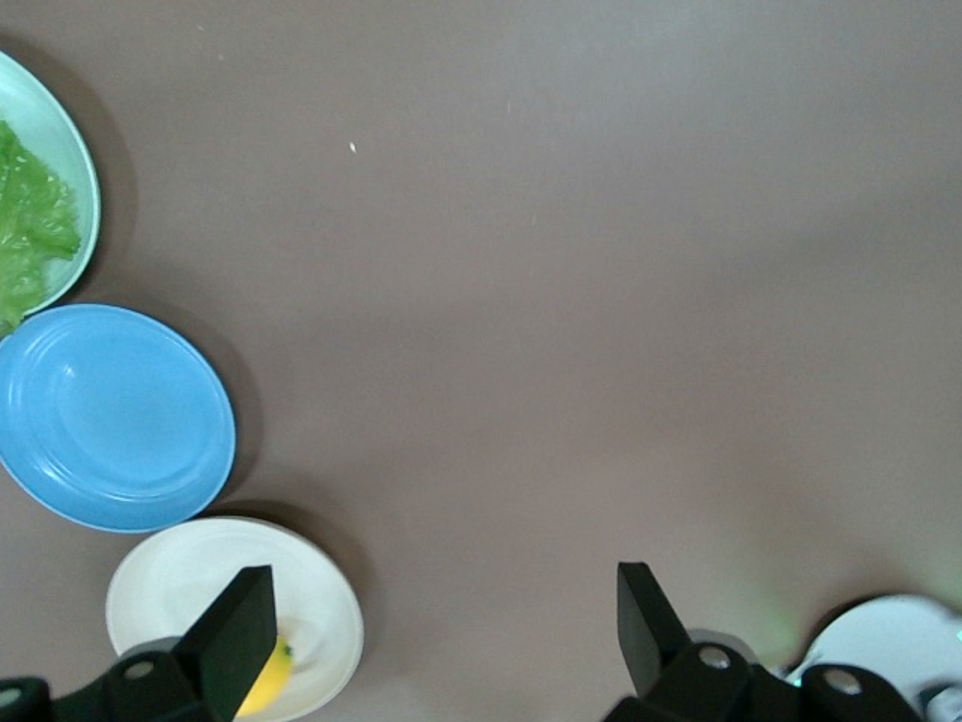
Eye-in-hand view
- Going to the lemon at (268, 692) after the lettuce at (38, 203), would the gripper head left or right?
- Right.
- Sweeping the lemon at (268, 692) away from the lettuce at (38, 203) means moving it which way in the image, right or left?
- Right.
